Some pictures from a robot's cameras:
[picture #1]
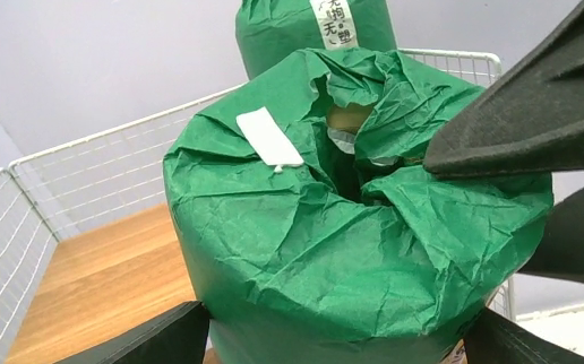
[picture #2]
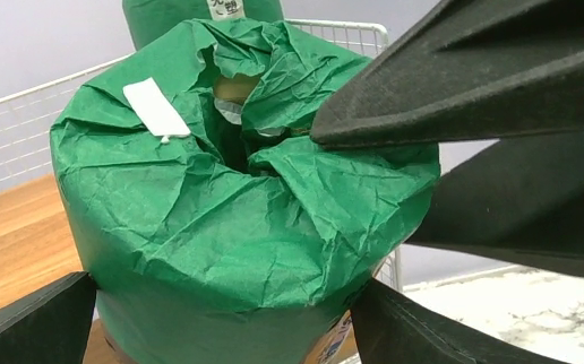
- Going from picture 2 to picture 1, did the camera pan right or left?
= left
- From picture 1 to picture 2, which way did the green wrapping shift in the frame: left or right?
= left
